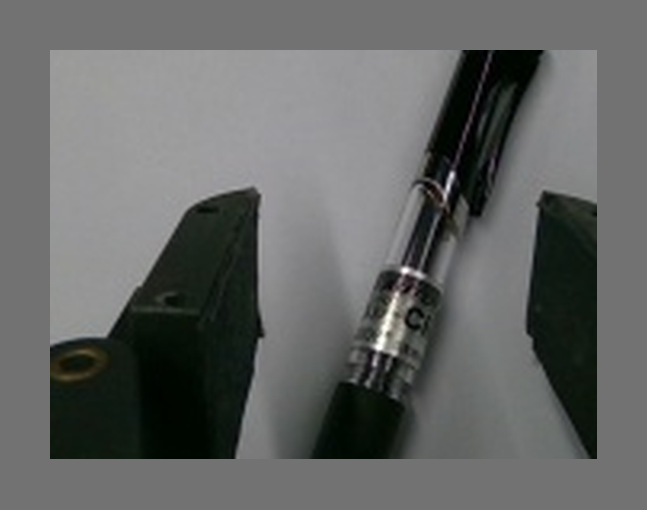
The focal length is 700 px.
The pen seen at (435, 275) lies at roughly 12.4 cm from the camera.
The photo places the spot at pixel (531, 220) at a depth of 13.4 cm.
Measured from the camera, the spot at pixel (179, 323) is 6.9 cm away.
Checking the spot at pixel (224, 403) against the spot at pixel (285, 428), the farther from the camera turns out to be the spot at pixel (285, 428).
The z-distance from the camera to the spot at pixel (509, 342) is 12.6 cm.
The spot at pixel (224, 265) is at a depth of 7.9 cm.
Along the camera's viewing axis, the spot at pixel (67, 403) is 6.2 cm out.
